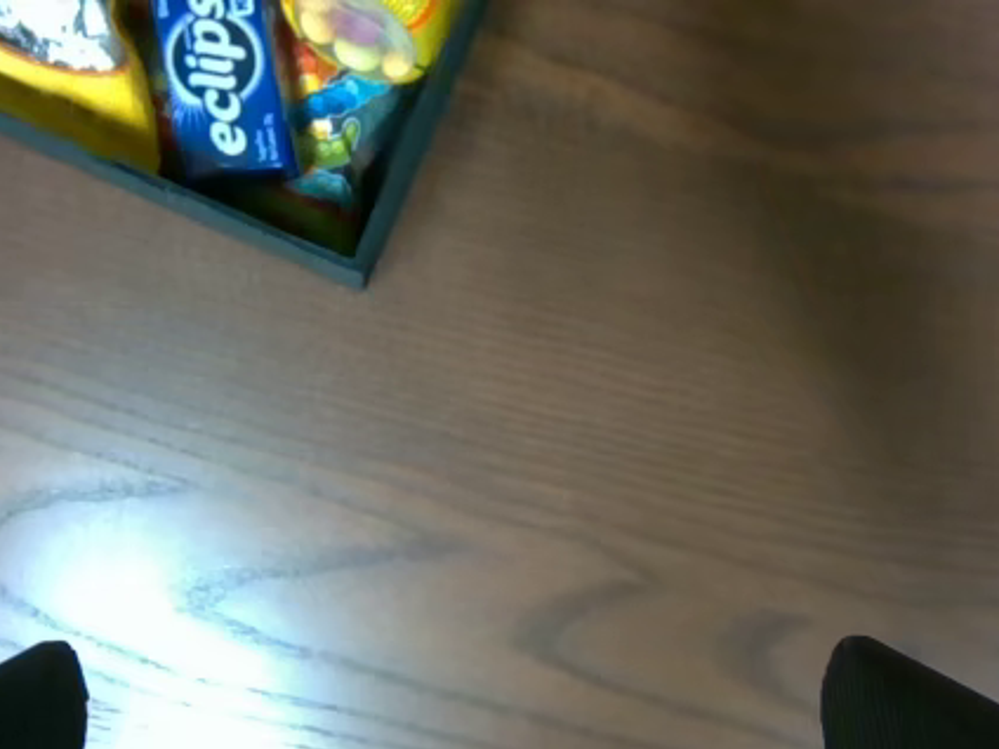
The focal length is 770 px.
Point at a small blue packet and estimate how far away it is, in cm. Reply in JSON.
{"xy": [227, 109], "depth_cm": 24.4}
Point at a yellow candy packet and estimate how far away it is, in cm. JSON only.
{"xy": [38, 55], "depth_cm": 23.0}
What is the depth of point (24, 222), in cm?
29.3
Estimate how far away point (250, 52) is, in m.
0.243
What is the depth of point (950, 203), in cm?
32.9
